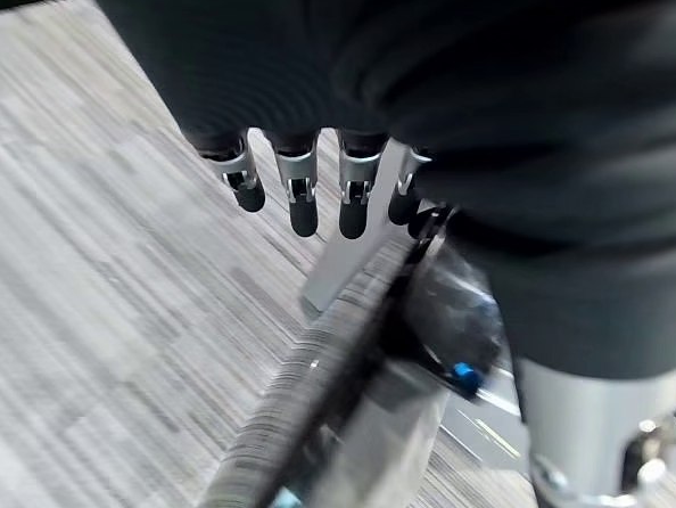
3D distance between the point at (665, 337) and the point at (369, 428): 16 cm
3D distance between the point at (524, 320) and the point at (207, 302): 64 cm
3D distance between the point at (660, 464) and the point at (561, 224): 15 cm
the point at (561, 224) depth value: 7 cm
